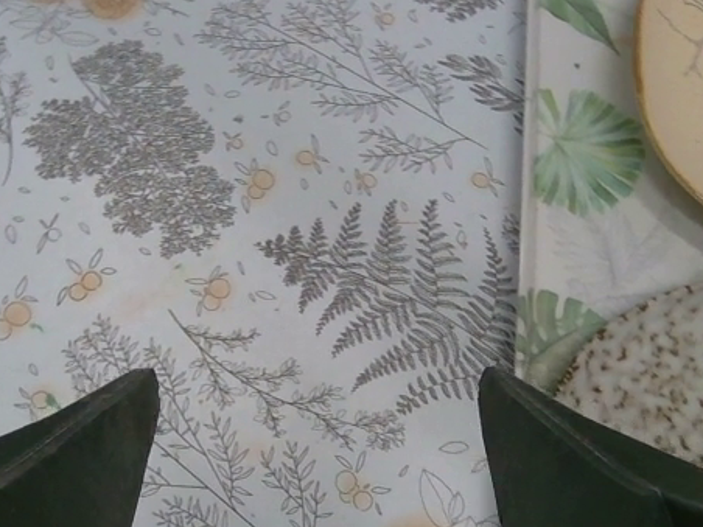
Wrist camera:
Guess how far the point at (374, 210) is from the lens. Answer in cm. ~30.3 cm
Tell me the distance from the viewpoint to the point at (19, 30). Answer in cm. ~33.0 cm
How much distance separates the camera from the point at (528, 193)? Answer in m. ~0.291 m
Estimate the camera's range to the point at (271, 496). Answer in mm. ~254 mm
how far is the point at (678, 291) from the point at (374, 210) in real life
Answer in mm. ~141 mm
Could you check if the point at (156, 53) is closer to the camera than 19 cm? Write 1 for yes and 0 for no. 0
